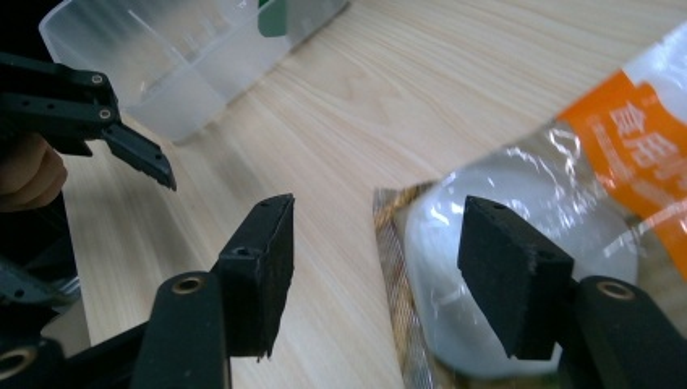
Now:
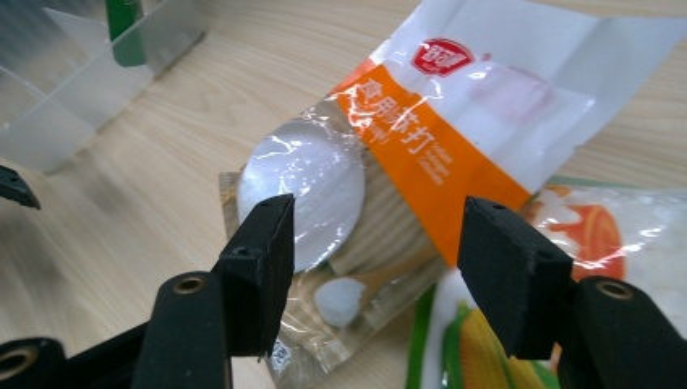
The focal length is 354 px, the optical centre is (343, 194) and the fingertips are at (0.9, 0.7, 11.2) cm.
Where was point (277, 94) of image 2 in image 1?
[443, 92]
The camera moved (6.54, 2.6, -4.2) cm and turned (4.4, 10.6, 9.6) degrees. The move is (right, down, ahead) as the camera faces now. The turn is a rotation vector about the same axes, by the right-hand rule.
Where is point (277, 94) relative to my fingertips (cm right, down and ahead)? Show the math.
Match in image 1: (443, 92)
Lens distortion: small
Without the rotation = (443, 92) rotated by (-4.4, -10.6, -9.6) degrees = (359, 114)
Parallax in x = 359 - 277 = 82 px
Pixels from centre = 359 - 343 = 16 px
Depth = (focal length * move right - pixels from centre * move ahead) / parallax = (354 * 6.54 - 16 * (-4.2)) / 82 = (2315.16 - (-67.2)) / 82 = 2382.36 / 82 = 29.1 cm
Right of the camera = (x - centre x) * depth / focal length = (277 - 343) * 29.1 / 354 = -5.4 cm
Down from the camera = (y - centre y) * depth / focal length = (94 - 194) * 29.1 / 354 = -8.2 cm
Offset = (right, down, depth) - fingertips = (-5.4, -8.2, 29.1) - (0.9, 0.7, 11.2) = (-6.3, -8.9, 17.9) cm
Would closing now pinch that exact spot? no
